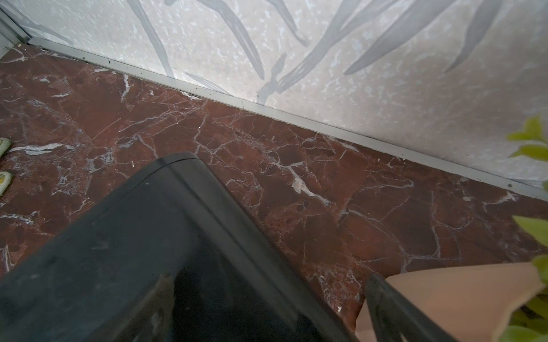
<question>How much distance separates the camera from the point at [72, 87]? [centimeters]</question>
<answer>That's 38.0 cm.</answer>
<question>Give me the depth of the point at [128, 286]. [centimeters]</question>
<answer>That's 10.2 cm.</answer>
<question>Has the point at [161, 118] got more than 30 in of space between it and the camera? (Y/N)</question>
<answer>N.</answer>
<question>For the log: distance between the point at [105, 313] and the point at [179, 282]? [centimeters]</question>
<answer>I get 3.8 cm.</answer>
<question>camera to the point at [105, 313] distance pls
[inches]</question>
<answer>About 3.9 in.</answer>
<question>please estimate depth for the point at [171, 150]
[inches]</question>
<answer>Approximately 13.1 in.</answer>
